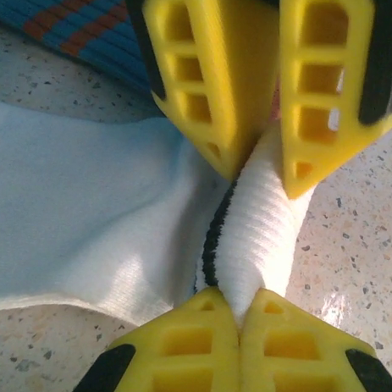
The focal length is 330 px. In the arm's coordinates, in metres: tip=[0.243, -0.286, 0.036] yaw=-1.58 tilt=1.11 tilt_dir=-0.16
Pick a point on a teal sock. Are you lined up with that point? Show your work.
Teal sock: at (66, 27)
Spot straight below the gripper: (239, 312)
Gap right in the image ~ -0.085 m
Gap up in the image ~ 0.132 m
Image right, in the arm's axes = (cos(yaw), sin(yaw)) = (cos(-1.58), sin(-1.58)) = (-0.009, -1.000)
Image up, in the arm's axes = (-sin(yaw), cos(yaw)) = (1.000, -0.009)
Move = gap right * image right + gap up * image up = -0.085 * (-0.009, -1.000) + 0.132 * (1.000, -0.009) = (0.133, 0.084) m
Goal = tip + move = (0.243, -0.286) + (0.133, 0.084) = (0.376, -0.202) m
Length of the move = sqrt(0.133**2 + 0.084**2) = 0.157 m
Lined up (within 0.02 m)? 0.157 >= 0.02, so no
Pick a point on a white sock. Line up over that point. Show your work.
White sock: at (66, 218)
Spot straight below the gripper: (239, 312)
Gap right in the image ~ -0.058 m
Gap up in the image ~ 0.034 m
Image right, in the arm's axes = (cos(yaw), sin(yaw)) = (cos(-1.58), sin(-1.58)) = (-0.009, -1.000)
Image up, in the arm's axes = (-sin(yaw), cos(yaw)) = (1.000, -0.009)
Move = gap right * image right + gap up * image up = -0.058 * (-0.009, -1.000) + 0.034 * (1.000, -0.009) = (0.035, 0.058) m
Goal = tip + move = (0.243, -0.286) + (0.035, 0.058) = (0.278, -0.228) m
Length of the move = sqrt(0.035**2 + 0.058**2) = 0.068 m
Lined up before moving (within 0.02 m)? 0.068 >= 0.02, so no
